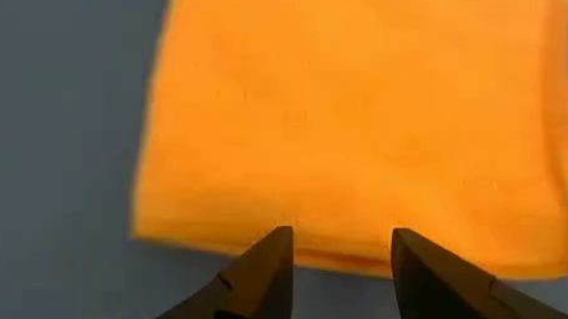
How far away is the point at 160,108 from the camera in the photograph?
0.452ft

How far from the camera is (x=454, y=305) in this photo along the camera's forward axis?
6.7 cm

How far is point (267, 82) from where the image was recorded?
14.2 cm

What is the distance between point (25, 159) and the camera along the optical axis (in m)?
0.133

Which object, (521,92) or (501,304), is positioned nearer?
(501,304)

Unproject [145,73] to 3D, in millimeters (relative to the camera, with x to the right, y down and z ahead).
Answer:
(-48, -30, 143)

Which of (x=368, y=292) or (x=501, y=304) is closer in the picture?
(x=501, y=304)

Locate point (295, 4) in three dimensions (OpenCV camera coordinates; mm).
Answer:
(5, -57, 150)

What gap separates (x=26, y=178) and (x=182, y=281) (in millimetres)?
60

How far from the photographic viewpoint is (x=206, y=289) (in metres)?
0.070

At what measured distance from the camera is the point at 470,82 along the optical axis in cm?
14.9

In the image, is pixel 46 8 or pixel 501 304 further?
pixel 46 8

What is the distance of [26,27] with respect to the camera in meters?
0.144

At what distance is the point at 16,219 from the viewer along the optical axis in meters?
0.128

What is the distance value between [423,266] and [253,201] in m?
0.065

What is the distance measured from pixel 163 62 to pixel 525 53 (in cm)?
13.7

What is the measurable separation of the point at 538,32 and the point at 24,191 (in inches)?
7.69

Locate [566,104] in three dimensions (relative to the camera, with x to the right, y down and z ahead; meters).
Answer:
(0.108, -0.021, 0.149)

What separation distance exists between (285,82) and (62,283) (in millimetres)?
96

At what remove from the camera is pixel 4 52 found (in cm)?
14.1

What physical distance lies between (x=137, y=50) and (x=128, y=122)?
27 millimetres
